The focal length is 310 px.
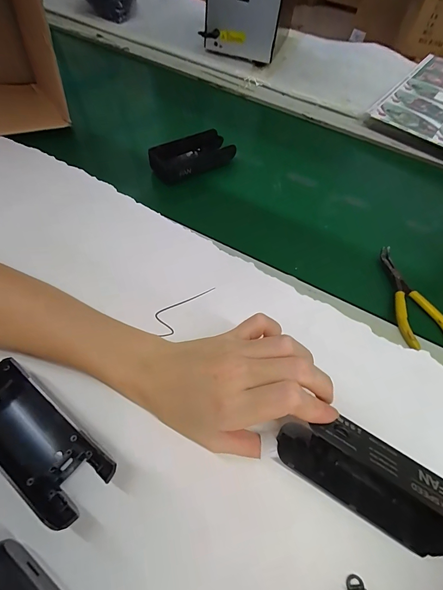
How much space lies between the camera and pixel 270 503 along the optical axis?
8.16 inches

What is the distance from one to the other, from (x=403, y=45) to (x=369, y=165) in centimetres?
146.0

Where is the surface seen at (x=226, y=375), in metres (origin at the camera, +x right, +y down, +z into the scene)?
(0.003, 0.048, 0.188)

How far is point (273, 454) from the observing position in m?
0.212

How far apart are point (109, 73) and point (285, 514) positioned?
2.903 feet

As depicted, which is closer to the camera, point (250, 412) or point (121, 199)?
point (250, 412)

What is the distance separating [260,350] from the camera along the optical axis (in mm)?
192

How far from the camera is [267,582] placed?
187 millimetres

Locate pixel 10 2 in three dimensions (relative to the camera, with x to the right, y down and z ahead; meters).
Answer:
(-0.275, -0.380, 0.411)

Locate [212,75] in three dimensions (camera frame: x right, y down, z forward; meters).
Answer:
(-0.015, -0.387, 0.552)

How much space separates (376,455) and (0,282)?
0.914ft

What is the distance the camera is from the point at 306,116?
0.490 m

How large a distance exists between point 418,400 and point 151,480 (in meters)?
0.215

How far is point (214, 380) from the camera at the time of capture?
19.0cm

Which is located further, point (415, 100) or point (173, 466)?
point (415, 100)

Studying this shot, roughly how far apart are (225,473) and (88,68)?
0.907 meters

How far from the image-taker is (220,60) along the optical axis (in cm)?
57.2

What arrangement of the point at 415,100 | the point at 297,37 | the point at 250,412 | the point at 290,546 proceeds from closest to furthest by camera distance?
the point at 250,412 → the point at 290,546 → the point at 415,100 → the point at 297,37

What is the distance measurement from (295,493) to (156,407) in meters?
0.109

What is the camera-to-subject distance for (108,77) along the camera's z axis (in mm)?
740

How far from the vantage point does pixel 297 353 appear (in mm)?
185

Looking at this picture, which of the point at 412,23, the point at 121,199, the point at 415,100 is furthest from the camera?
the point at 412,23

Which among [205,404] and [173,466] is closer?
[205,404]
